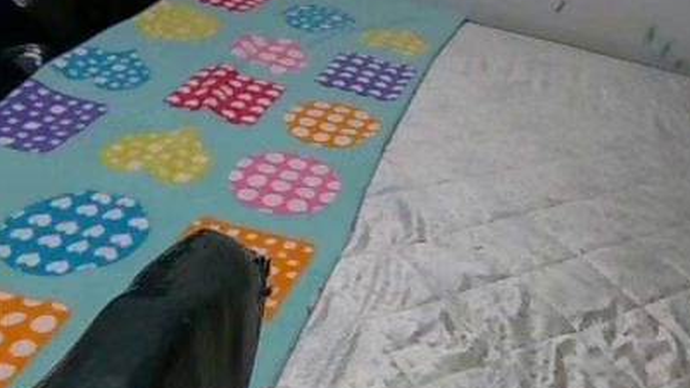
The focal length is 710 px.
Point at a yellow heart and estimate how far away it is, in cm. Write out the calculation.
Pixel: (175, 157)
Endpoints: (106, 165), (207, 153)
Span in pixels = √((207 − 106)² + (165 − 153)²) = 102 px
Actual span ≈ 11.2 cm
Depth = focal length × actual span ÷ span in pixels = 710 × 11.2 ÷ 102 = 78.0 cm
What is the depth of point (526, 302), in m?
0.735
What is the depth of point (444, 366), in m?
0.641
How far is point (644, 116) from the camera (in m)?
1.192
